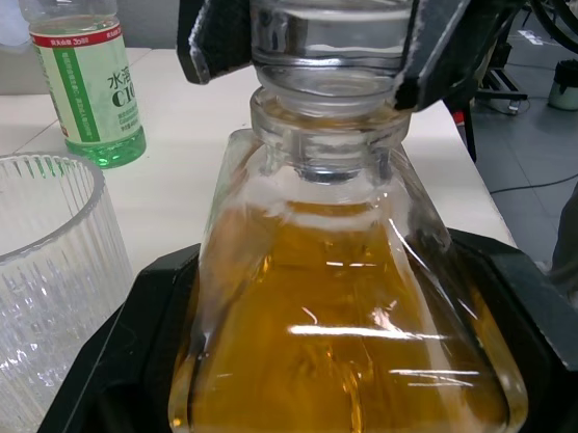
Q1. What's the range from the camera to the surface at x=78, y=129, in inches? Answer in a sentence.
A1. In this image, the depth of the surface at x=78, y=129 is roughly 12.1 in.

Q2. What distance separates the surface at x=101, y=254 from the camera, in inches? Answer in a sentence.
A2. Along the camera's viewing axis, the surface at x=101, y=254 is 5.4 in out.

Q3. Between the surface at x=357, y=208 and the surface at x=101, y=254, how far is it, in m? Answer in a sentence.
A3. The vector from the surface at x=101, y=254 to the surface at x=357, y=208 has a length of 0.096 m.

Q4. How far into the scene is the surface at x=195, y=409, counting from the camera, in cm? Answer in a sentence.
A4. The surface at x=195, y=409 sits 6.1 cm from the camera.

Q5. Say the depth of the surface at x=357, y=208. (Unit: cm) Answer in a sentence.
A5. From where the picture was taken, the surface at x=357, y=208 is about 8.0 cm away.

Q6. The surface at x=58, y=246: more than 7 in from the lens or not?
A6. No

